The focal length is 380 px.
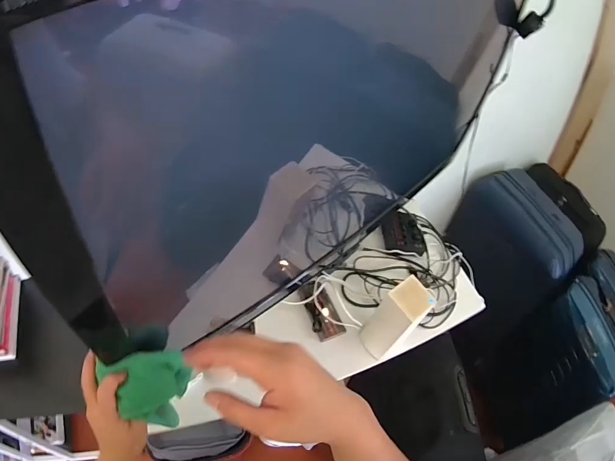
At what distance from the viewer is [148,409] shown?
404 mm

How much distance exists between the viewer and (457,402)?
867mm

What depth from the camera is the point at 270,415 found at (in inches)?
10.37

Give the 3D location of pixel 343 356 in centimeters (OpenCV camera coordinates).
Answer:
(8.8, 26.9, 78.1)

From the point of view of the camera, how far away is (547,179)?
1.55 m

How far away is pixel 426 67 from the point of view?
5.593ft

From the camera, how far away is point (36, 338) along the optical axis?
1.19m

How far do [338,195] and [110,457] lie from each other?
816 millimetres

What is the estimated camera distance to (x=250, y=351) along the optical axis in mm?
276

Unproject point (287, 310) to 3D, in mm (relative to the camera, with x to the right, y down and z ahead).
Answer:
(-38, 171, 801)

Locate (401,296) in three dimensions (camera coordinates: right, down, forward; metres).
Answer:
(0.172, 0.117, 0.658)

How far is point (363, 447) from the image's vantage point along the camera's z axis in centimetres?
28.6

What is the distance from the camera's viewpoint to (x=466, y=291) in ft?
3.00
